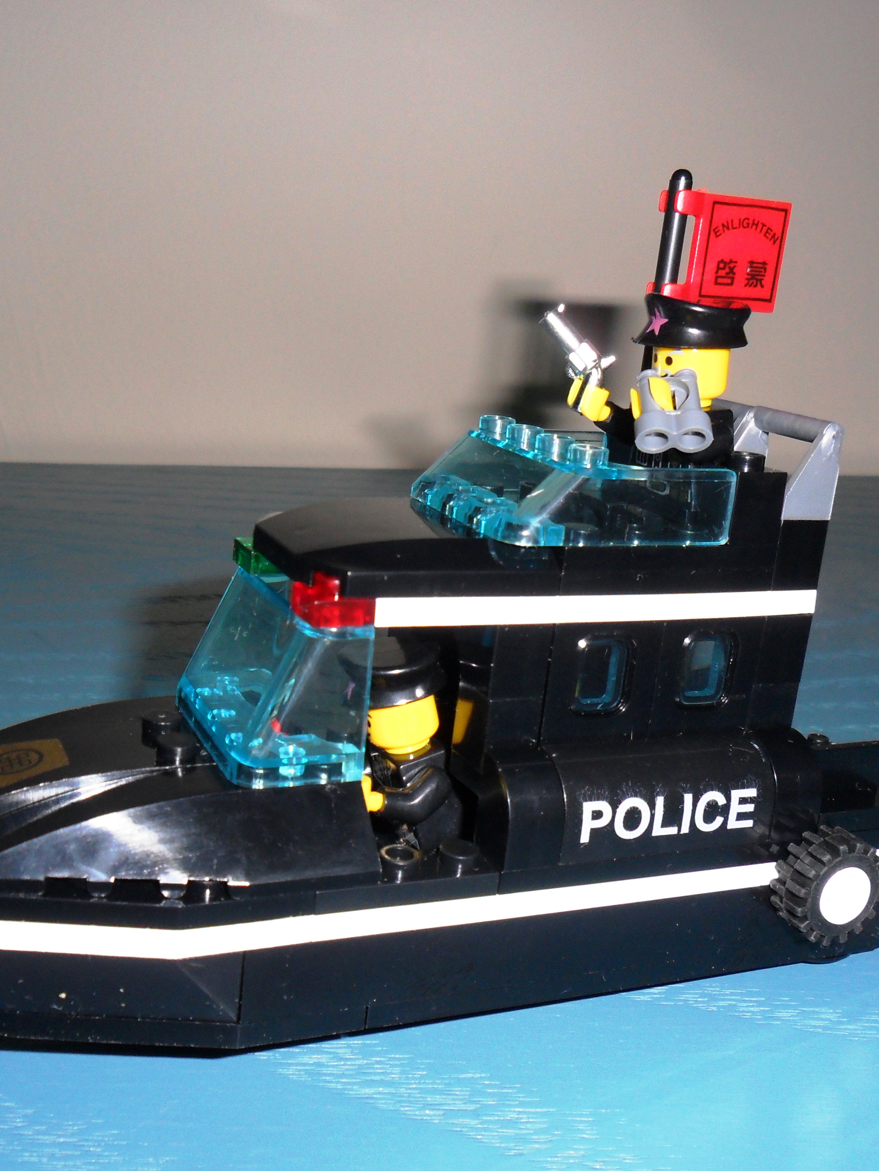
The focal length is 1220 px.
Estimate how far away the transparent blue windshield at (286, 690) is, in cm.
15.6
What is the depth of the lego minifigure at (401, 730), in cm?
16.7
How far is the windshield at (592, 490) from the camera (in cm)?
16.4
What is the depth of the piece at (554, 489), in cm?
16.4
